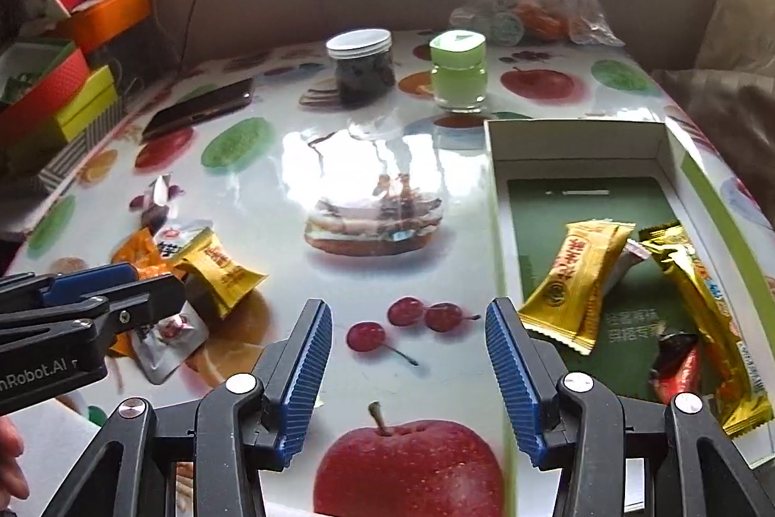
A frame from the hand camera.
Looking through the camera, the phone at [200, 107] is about 44.0 centimetres away.
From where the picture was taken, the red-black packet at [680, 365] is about 13.0 centimetres away.
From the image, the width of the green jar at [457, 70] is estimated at 5.1 centimetres.
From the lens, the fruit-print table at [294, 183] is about 30.3 centimetres away.
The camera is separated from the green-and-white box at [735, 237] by 16.2 centimetres.
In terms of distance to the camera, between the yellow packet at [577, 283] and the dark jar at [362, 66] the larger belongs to the dark jar.
